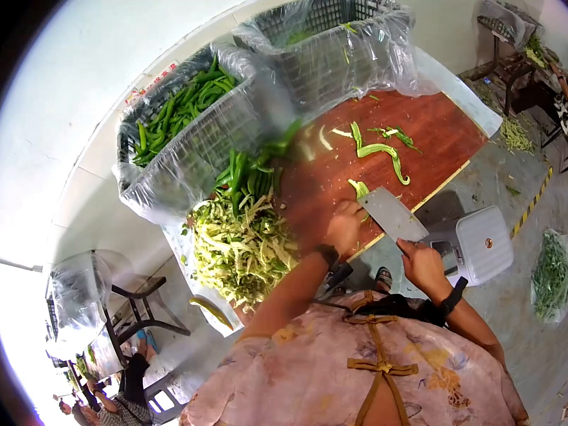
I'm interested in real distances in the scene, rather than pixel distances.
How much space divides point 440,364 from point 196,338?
5.216 feet

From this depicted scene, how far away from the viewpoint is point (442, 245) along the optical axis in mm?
1075

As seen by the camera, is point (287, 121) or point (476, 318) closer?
point (476, 318)

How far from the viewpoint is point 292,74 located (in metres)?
0.45

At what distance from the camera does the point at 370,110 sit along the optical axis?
587 mm

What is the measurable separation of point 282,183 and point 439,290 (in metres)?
0.47

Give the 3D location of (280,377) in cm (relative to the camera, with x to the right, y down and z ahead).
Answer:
(-1.0, 16.5, 17.5)

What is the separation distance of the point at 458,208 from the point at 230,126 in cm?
138.3

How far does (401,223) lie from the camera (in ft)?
1.50

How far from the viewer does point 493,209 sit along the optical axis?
2.038 ft

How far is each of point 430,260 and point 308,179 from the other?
37.3 cm

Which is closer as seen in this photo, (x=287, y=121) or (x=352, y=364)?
(x=352, y=364)

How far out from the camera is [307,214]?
0.57 m

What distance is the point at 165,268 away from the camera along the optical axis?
148.1cm

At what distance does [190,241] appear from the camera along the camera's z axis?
653 mm

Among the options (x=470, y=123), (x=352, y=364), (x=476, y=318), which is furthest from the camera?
(x=470, y=123)

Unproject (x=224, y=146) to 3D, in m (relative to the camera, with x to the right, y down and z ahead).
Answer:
(-0.163, -0.177, 0.553)

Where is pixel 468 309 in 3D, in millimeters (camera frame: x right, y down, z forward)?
(327, 173, 258)

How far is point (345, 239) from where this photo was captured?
459 mm

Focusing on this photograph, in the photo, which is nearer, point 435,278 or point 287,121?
point 435,278

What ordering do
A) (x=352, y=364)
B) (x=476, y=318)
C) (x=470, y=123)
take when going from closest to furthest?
(x=352, y=364)
(x=476, y=318)
(x=470, y=123)

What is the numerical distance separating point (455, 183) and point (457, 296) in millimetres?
1184

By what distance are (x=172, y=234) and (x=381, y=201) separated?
66.5cm
